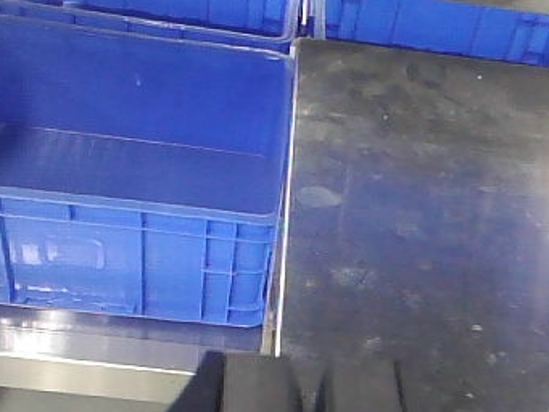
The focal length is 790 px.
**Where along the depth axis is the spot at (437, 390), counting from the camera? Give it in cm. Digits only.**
34.6

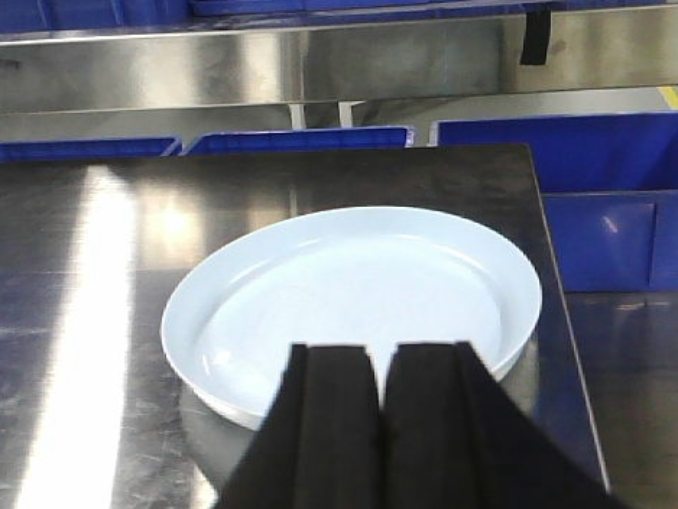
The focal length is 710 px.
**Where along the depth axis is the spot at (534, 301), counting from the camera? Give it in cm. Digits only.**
33.6

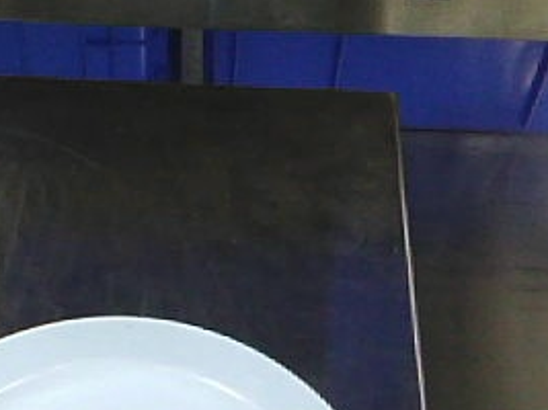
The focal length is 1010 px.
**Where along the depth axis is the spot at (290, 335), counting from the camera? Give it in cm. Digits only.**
39.4

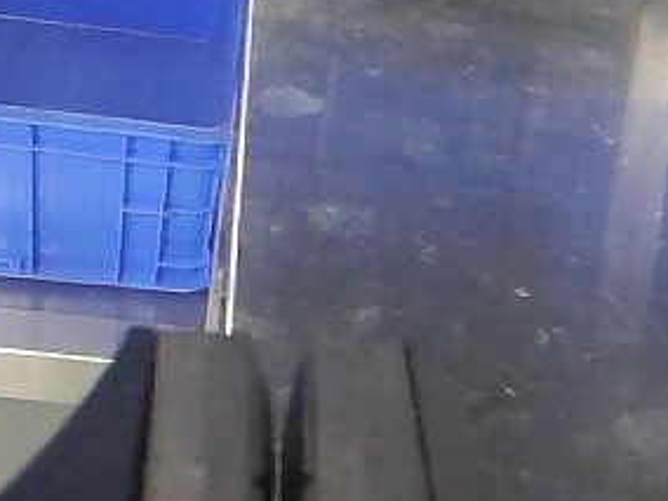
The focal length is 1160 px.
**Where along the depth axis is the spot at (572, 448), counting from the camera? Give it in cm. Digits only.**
34.9

